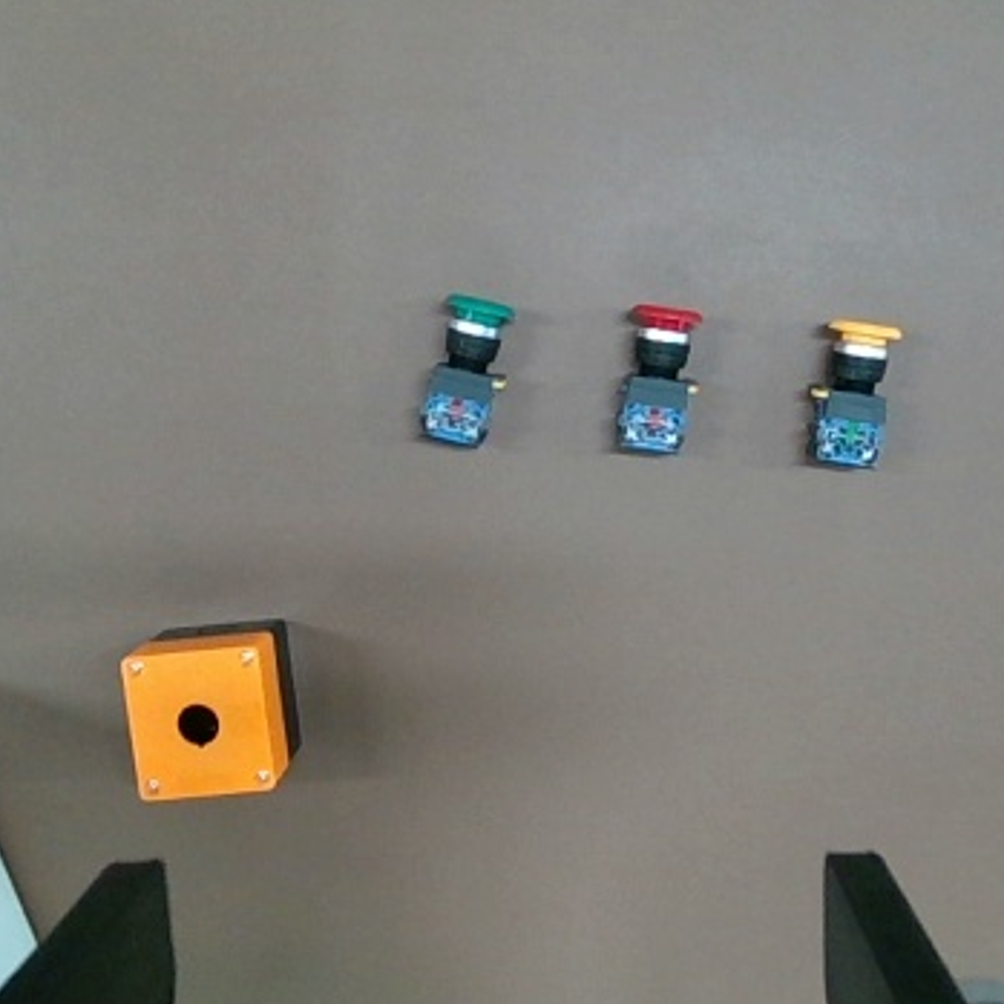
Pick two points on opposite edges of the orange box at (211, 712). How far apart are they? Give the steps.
Physical size ≈ 8.6 cm
Endpoints: (202, 629), (220, 792)
Size in the image = sqrt((220 - 202)^2 + (792 - 629)^2) = 164 px
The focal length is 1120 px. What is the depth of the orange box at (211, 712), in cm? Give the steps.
Distance = focal length * physical size / size in the image = 1120 * 8.6 / 164 = 58.7 cm
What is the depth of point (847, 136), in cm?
61.1
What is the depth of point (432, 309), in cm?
61.8
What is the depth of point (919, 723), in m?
0.647
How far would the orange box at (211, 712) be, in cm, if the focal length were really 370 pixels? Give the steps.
Distance = focal length * physical size / size in the image = 370 * 8.6 / 164 = 19.4 cm
